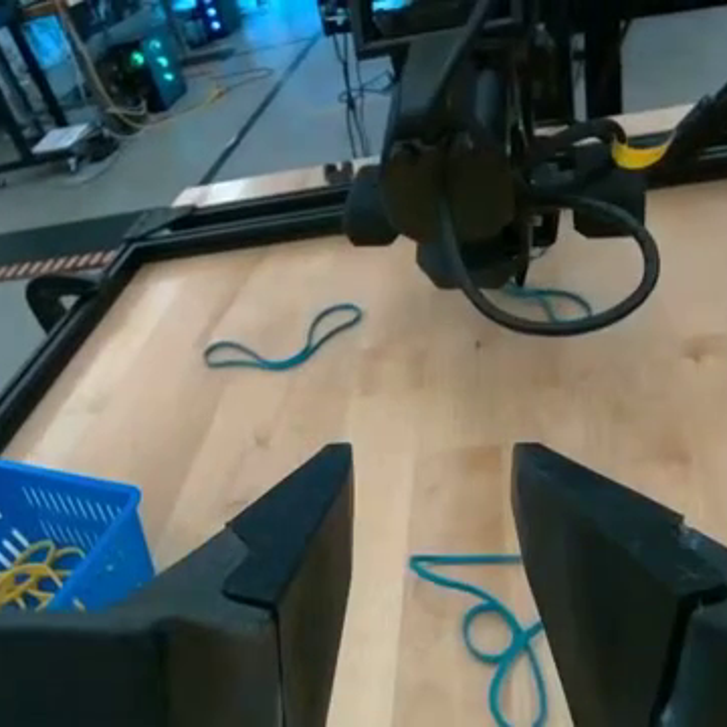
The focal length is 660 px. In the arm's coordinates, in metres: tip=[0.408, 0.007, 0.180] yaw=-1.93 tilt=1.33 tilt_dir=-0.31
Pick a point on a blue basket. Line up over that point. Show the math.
Blue basket: pixel (21, 503)
Spot straight below the gripper: below the picture
Gap right in the picture ≈ -0.239 m
Gap up in the picture ≈ 0.173 m
Picture right, in the arm's axes = (cos(yaw), sin(yaw)) = (cos(-1.93), sin(-1.93)) = (-0.352, -0.936)
Picture up, in the arm's axes = (-sin(yaw), cos(yaw)) = (0.936, -0.352)
Move = gap right × picture right + gap up × picture up = -0.239 × (-0.352, -0.936) + 0.173 × (0.936, -0.352) = (0.246, 0.163) m
New position = tip + move = (0.408, 0.007) + (0.246, 0.163) = (0.654, 0.170) m
Distance to move = √(0.246² + 0.163²) = 0.295 m
Lined up to begin with (within 0.02 m)? 0.295 ≥ 0.02, so no
